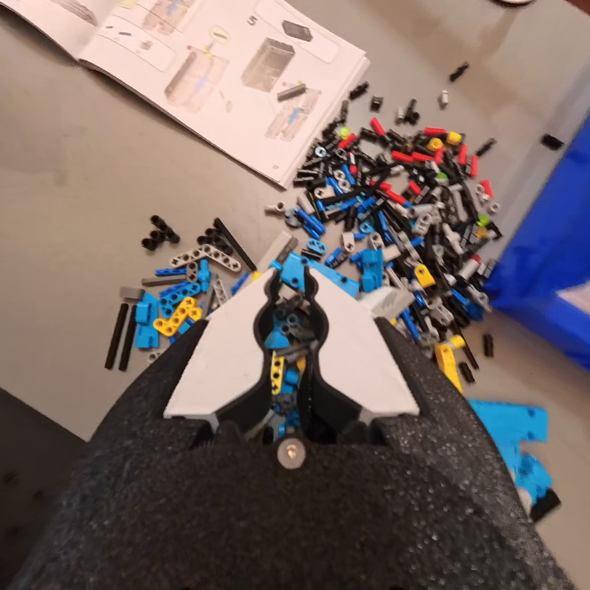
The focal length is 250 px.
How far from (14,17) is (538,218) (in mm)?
423

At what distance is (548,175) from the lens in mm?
199

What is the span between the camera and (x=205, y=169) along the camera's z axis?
19.0cm

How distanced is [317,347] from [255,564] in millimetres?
55

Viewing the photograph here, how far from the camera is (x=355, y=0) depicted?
0.201 m

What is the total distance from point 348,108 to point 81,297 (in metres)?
0.249

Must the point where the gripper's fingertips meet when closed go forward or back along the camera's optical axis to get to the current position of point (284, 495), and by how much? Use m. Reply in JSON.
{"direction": "back", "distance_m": 0.107}

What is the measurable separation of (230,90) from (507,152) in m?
0.223

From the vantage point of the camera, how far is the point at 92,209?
18.5 centimetres

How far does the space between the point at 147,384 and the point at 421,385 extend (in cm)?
7.7

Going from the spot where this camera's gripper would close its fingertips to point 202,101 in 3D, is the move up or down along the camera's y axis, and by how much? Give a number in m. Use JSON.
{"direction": "up", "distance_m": 0.130}

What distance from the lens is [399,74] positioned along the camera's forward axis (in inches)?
7.85

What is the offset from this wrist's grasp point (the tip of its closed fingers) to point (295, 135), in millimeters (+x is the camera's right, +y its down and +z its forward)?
(1, -108, 38)

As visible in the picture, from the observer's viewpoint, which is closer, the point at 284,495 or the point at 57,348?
the point at 284,495

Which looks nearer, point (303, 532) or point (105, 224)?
point (303, 532)

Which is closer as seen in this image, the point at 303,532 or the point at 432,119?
the point at 303,532

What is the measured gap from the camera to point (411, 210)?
18.3 cm

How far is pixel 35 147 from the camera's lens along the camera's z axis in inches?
7.33

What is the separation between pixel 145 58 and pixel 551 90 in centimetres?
31.9

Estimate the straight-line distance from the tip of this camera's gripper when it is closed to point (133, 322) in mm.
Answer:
124

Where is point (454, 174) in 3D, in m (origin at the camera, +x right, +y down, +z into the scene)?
(0.124, -0.093, 0.191)

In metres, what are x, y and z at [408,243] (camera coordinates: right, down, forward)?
(0.082, -0.037, 0.178)

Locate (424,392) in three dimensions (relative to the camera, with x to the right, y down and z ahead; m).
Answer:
(0.035, 0.027, 0.068)

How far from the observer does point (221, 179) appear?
0.625 feet

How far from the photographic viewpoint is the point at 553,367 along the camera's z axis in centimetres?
19.0
